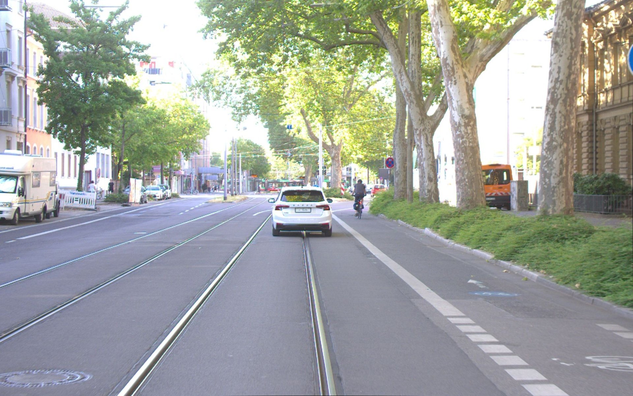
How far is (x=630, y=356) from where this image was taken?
10383mm

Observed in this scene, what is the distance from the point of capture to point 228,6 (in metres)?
56.9

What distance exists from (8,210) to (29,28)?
30967 mm

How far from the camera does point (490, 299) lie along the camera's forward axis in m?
15.5

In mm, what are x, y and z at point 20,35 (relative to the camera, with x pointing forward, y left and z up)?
(69828, 18174, 9739)

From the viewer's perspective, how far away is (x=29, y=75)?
236 ft

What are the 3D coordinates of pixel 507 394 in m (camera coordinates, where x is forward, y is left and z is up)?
(8.35, -1.43, -1.47)

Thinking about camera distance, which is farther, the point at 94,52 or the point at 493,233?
the point at 94,52

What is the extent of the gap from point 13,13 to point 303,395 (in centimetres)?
6334

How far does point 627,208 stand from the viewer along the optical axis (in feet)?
163

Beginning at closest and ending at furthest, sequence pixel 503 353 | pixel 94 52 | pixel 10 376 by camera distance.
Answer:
1. pixel 10 376
2. pixel 503 353
3. pixel 94 52

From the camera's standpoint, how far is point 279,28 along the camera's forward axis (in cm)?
6067

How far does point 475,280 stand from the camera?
18548 mm

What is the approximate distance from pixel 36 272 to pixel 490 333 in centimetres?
1007

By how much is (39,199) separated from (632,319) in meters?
35.9

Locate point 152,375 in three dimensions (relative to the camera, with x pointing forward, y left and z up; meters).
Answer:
(9.28, 1.33, -1.48)

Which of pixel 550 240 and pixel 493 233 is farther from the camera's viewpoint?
pixel 493 233

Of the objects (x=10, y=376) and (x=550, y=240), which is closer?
(x=10, y=376)

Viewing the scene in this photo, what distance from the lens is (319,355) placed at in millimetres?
10062

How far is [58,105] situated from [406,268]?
51.1 m

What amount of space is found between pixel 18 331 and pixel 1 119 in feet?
182

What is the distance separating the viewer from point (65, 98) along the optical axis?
67625mm

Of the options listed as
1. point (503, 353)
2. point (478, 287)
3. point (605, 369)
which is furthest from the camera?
point (478, 287)
